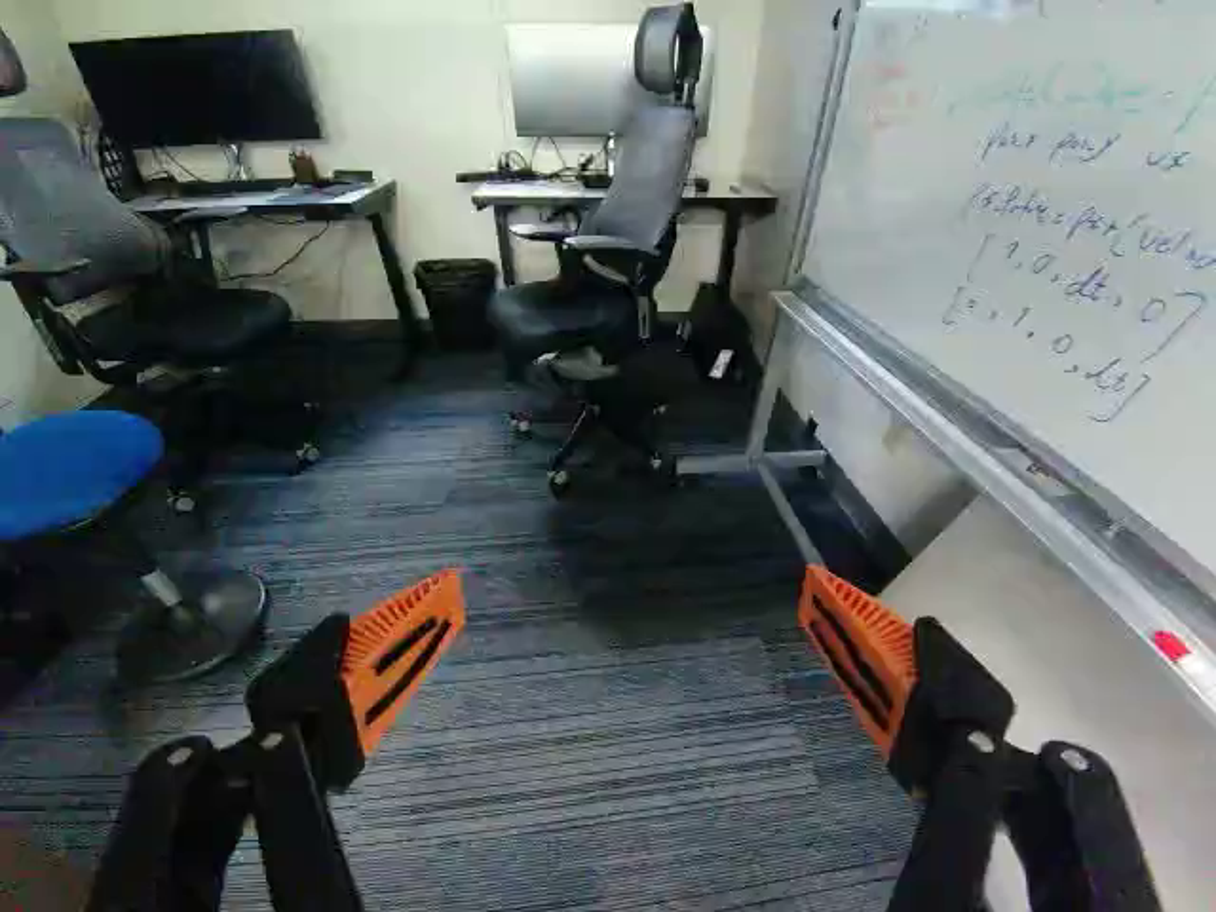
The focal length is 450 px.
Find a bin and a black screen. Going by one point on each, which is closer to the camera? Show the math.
Bin: pixel (456, 301), depth ≈ 223.0 cm
Black screen: pixel (200, 92), depth ≈ 165.8 cm
Depths: 165.8 < 223.0
Answer: black screen
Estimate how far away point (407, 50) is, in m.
1.785
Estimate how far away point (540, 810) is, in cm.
86.2
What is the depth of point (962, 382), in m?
0.694
